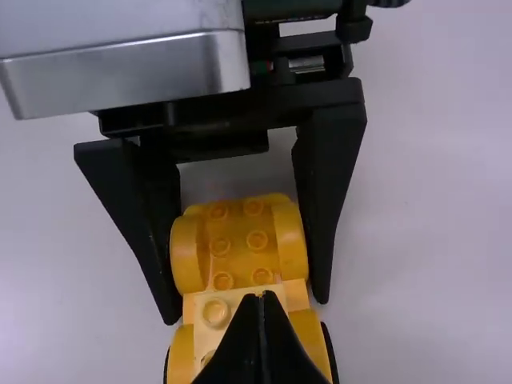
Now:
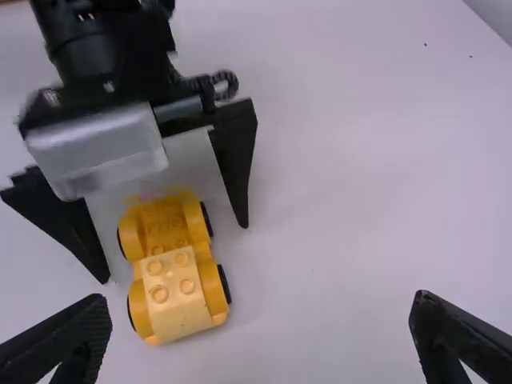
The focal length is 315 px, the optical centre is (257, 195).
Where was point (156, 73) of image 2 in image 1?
moved
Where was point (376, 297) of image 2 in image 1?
out of view
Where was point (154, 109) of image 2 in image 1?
moved
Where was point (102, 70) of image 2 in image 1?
moved
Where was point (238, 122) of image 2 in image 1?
moved
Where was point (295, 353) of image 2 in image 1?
out of view
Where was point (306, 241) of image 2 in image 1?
out of view
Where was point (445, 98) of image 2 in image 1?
out of view
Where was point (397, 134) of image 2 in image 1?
out of view
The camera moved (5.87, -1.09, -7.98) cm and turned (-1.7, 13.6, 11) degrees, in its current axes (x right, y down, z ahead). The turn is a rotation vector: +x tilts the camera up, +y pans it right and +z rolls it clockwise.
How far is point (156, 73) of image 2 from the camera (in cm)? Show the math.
Same point in image 1: it moved, so can't triangulate
Depth ≈ 13.3 cm
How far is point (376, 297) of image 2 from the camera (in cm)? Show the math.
Same point in image 1: out of view, so can't triangulate
Depth ≈ 21.8 cm
